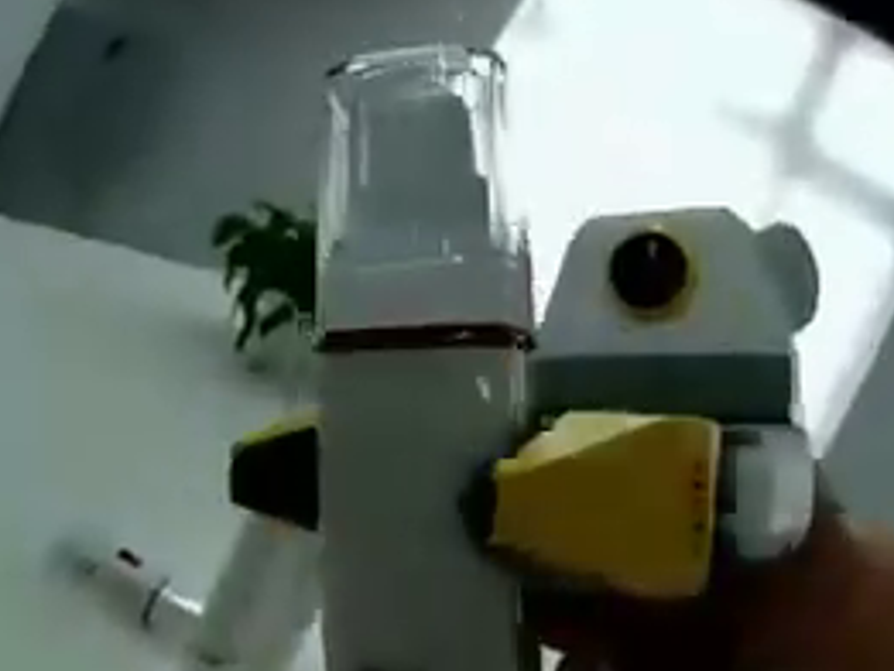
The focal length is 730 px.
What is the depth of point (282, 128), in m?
2.840
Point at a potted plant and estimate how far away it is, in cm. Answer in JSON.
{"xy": [265, 248], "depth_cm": 114.0}
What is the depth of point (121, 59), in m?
3.043
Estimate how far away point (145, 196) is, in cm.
301.6
